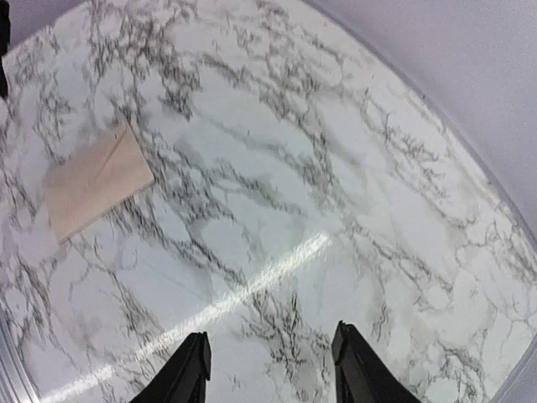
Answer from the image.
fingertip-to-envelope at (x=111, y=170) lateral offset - left by 19.8 centimetres
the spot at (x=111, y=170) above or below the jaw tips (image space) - above
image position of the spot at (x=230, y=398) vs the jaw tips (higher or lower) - lower
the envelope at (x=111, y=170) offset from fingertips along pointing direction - 26.8 centimetres
